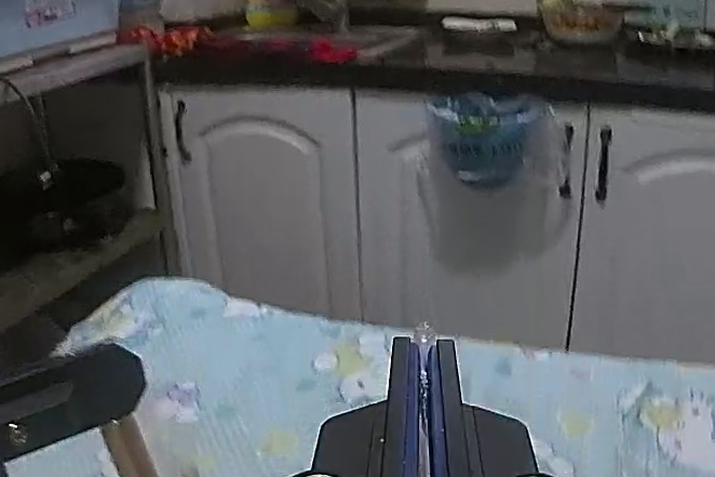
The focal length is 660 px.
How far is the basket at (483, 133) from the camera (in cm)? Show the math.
Physical size ≈ 14.0 cm
Opposite edges: (438, 136), (528, 145)
Apparent size = √((528 - 438)² + (145 - 136)²) = 90 px
Depth = focal length × physical size / apparent size = 660 × 14.0 / 90 = 102.7 cm
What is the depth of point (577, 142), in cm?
106.8
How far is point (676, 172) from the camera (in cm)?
103.5
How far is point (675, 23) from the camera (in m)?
1.405
